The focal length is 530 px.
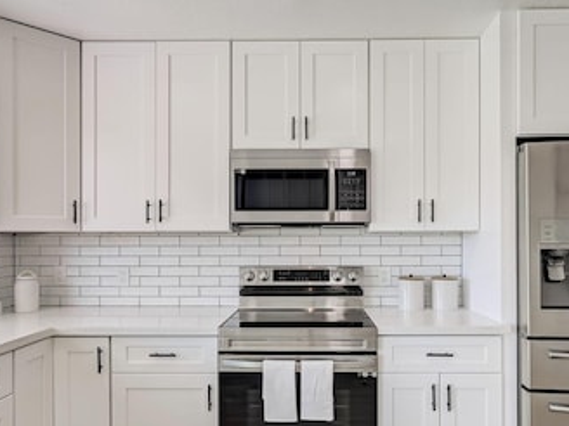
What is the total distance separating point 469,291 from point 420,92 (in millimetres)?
1173

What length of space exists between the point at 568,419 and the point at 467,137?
1490 millimetres

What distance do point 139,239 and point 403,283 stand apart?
1.62 metres

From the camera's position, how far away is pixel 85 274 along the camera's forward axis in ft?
10.8

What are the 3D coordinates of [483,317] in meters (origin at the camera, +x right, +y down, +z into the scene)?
(1.04, 0.55, 2.68)

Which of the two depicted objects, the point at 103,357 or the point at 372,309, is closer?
the point at 103,357

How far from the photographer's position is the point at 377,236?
3.16 metres

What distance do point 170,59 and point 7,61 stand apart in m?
0.80

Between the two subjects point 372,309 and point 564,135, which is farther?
point 372,309

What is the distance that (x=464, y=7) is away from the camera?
2.52 m

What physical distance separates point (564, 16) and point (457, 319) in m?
1.55

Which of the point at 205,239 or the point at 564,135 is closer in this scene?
the point at 564,135

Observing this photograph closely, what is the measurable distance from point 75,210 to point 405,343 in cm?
192

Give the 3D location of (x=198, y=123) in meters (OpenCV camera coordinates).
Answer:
(-0.47, -0.49, 2.98)

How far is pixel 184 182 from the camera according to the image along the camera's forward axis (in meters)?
2.98

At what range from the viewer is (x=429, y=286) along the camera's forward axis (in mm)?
3045

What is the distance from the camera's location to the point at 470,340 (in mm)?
2460

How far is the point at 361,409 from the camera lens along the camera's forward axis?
242 centimetres

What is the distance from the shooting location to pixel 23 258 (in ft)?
10.9

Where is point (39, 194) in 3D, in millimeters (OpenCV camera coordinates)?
(-1297, -89, 2875)

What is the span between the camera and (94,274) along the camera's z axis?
10.8 ft
